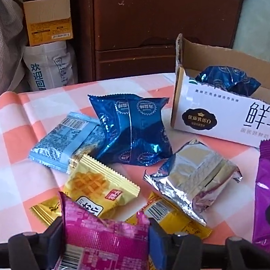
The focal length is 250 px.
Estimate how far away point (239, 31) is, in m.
0.597
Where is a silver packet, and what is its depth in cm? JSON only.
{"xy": [196, 180], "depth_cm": 20.9}
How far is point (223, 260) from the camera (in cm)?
8.5
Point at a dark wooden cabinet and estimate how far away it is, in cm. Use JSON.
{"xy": [160, 19], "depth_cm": 53.6}
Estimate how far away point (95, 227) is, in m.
0.127
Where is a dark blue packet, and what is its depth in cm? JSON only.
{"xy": [129, 130], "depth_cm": 23.6}
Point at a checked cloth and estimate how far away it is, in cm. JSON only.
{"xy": [9, 180], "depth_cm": 25.1}
